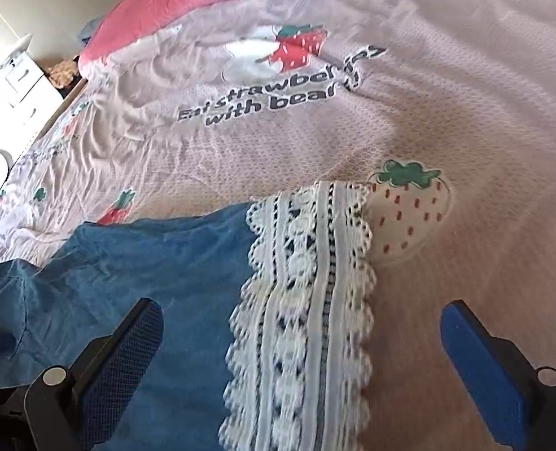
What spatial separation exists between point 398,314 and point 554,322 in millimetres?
73

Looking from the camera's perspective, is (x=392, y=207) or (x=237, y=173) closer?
(x=392, y=207)

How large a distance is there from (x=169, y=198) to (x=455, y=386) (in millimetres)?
278

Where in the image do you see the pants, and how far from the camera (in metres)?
[158, 288], 0.213 metres

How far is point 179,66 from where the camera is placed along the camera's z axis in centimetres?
50.8

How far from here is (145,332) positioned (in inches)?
3.90

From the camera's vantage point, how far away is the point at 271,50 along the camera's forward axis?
14.90 inches

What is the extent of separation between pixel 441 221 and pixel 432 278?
0.03m

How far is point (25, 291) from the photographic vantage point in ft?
1.02

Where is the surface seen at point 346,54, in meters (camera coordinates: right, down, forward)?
(0.064, -0.165, 0.301)

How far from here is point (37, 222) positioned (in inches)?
18.90

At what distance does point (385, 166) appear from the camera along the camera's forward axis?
0.661 feet

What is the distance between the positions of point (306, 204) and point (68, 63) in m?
2.14

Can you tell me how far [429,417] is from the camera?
116 millimetres

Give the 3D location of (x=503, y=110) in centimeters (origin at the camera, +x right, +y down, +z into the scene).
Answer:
(14.4, -7.3, 17.8)

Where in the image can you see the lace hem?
(305, 344)

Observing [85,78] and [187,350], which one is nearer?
[187,350]

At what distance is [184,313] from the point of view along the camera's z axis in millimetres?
192

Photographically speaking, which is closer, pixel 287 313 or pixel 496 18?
pixel 287 313
